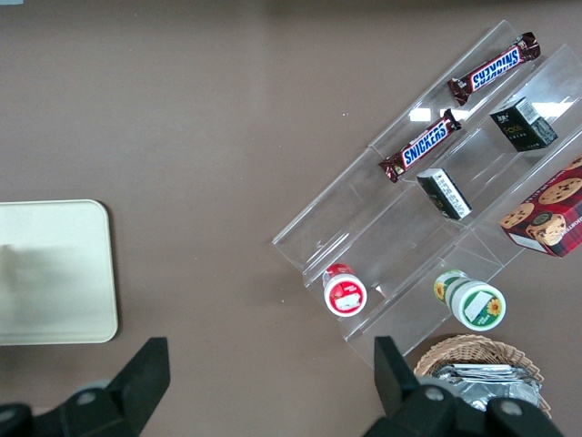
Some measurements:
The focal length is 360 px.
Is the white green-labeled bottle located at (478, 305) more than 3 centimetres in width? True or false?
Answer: true
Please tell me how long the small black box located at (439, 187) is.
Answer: 7.7 centimetres
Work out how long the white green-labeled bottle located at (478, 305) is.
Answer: 8.3 centimetres
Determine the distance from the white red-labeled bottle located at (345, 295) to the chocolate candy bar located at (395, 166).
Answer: 21.9 centimetres
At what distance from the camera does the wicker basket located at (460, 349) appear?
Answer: 62.6 centimetres
